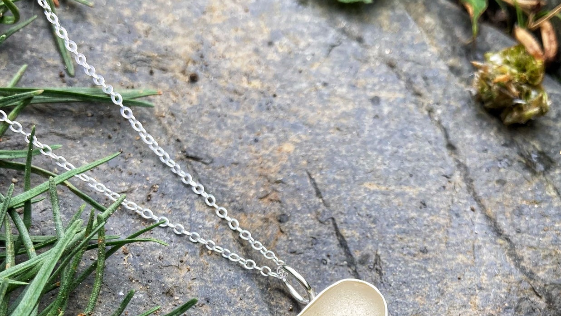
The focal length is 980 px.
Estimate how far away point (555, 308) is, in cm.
14.3
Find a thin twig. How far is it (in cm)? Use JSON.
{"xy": [556, 9], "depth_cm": 16.9}
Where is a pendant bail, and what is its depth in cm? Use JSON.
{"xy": [302, 283], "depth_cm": 14.1}
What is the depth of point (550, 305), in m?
0.143
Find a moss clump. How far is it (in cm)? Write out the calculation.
Location: (512, 85)
Opposite edges: (487, 53), (536, 117)
Size in pixels = sqrt((536 - 487)^2 + (117 - 53)^2) = 81 px
Real size ≈ 1.3 cm
Distance = focal length * real size / size in pixels = 980 * 1.3 / 81 = 15.7 cm
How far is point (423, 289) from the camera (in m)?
0.143
